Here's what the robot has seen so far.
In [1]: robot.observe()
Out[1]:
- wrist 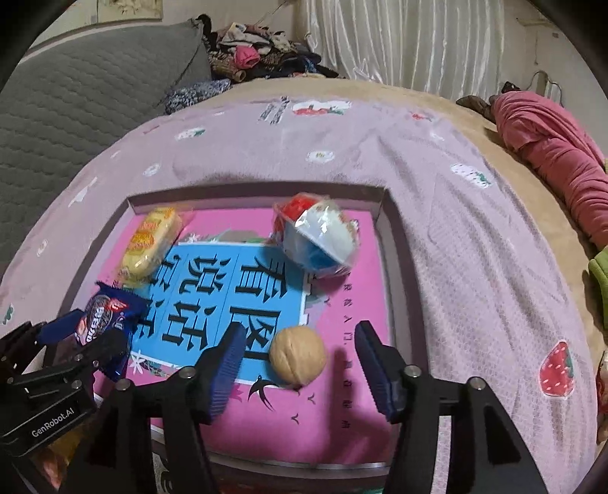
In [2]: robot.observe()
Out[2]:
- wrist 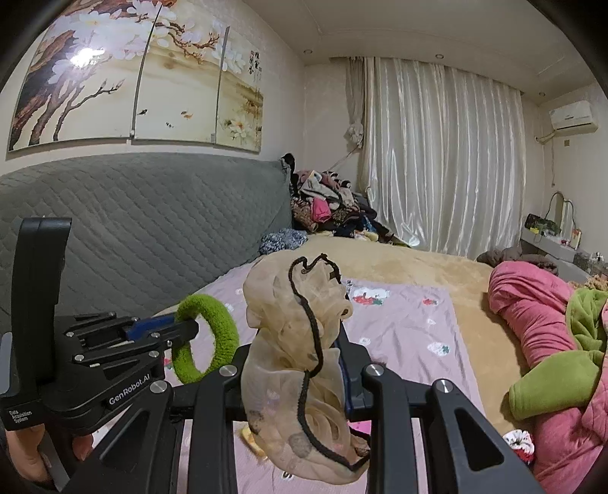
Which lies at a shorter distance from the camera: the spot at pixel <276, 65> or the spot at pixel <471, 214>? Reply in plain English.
Closer: the spot at pixel <276, 65>
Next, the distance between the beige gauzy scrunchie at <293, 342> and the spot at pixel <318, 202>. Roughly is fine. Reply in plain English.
192 centimetres
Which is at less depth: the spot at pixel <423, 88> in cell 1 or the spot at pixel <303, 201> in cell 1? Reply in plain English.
The spot at pixel <303, 201> in cell 1.
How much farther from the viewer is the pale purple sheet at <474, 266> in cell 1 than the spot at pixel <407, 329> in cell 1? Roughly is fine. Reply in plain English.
Around 4 centimetres deeper.
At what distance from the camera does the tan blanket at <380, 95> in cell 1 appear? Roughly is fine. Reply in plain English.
About 67 centimetres from the camera.
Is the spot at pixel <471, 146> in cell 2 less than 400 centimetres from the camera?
yep
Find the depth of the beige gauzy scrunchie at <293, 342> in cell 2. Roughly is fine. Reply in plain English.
It's about 9 centimetres away.
